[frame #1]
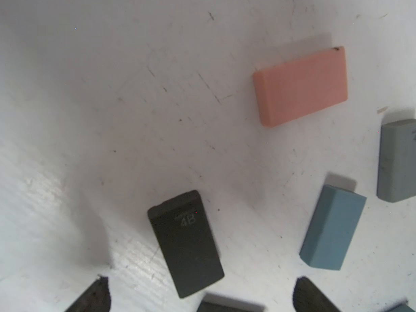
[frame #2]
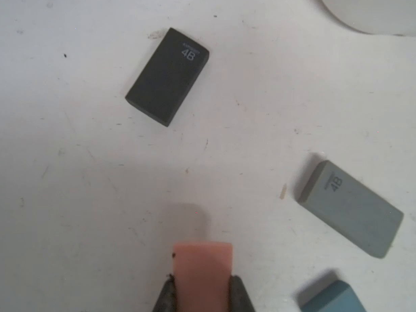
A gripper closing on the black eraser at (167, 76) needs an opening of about 2.6 cm.
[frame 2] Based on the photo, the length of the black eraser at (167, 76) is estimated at 4.5 cm.
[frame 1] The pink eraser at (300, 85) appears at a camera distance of 10.5 cm.
